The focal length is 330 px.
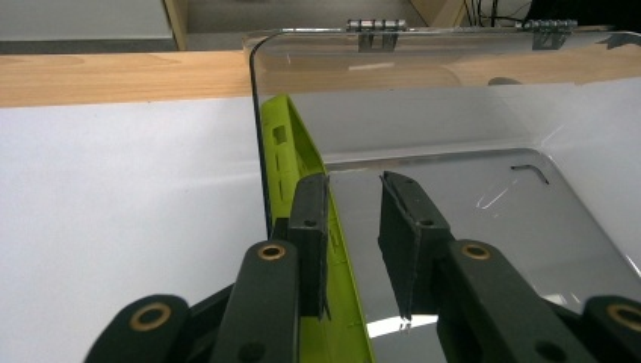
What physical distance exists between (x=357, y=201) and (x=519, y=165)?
0.14 metres

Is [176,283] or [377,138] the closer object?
[176,283]

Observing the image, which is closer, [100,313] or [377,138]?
[100,313]

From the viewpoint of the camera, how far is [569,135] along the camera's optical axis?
257 mm

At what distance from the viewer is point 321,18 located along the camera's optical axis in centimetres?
157.3

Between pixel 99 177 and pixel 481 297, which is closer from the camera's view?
pixel 481 297

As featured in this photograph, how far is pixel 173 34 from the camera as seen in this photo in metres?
1.25

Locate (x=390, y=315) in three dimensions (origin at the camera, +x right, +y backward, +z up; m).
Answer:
(0.037, -0.176, -0.072)

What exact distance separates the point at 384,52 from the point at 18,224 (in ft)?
0.74

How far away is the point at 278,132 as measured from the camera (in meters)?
0.14

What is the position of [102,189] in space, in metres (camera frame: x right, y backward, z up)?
(-0.138, -0.205, -0.005)

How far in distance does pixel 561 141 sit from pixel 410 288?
0.26 m

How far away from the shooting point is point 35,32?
1.16m

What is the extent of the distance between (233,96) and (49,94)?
0.15m

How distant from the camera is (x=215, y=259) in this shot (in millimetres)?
186

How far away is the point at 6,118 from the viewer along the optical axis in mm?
230

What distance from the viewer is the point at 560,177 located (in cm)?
24.8

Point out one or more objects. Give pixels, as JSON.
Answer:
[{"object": "lime-green phone case", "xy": [303, 174]}]
